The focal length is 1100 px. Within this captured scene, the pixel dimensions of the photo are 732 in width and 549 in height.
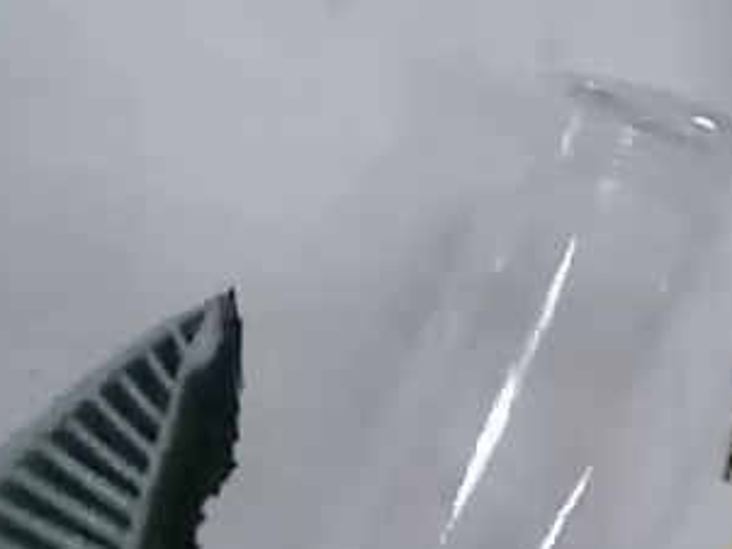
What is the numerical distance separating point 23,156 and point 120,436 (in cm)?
12.0

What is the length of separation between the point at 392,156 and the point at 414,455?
0.165 feet

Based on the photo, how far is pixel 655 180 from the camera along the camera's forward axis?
0.178 meters

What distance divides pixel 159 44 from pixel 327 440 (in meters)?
0.081

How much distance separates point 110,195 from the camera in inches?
7.99

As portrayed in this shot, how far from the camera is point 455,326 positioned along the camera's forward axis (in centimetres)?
18.3

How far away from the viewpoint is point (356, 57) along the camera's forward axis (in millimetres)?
195

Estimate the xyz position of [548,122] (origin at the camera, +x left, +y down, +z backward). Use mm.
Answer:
(-31, -26, -184)

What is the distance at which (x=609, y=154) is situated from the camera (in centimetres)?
18.1

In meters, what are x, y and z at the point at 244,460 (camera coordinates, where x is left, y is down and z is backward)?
(0.020, 0.031, -0.188)

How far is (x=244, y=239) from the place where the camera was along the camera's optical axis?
19.5 centimetres

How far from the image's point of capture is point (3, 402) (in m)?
0.201

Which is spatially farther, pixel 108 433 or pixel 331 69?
pixel 331 69

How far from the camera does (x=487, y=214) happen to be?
0.184 meters

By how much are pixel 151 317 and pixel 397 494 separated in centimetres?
5.3

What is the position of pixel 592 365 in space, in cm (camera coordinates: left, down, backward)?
(-3.5, 1.4, -17.6)

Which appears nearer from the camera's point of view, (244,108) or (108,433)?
(108,433)

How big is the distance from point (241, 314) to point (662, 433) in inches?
2.81

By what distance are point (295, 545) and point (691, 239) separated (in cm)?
8.0

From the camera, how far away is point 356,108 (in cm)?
19.3
